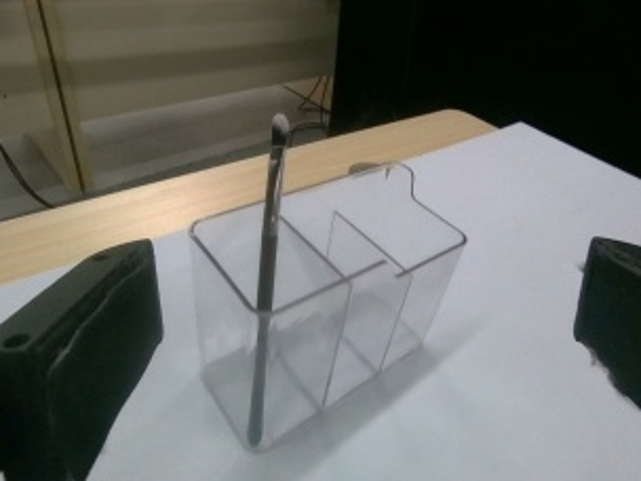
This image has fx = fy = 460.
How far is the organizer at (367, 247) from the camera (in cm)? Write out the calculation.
Physical size ≈ 14.0 cm
Edge pixels: (201, 355), (424, 207)
Size in pixels = √((424 − 201)² + (355 − 207)²) = 268 px
Depth = focal length × physical size ÷ size in pixels = 460 × 14.0 ÷ 268 = 24.0 cm
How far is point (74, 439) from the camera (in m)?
0.064
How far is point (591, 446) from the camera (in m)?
0.244
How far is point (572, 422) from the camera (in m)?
0.254
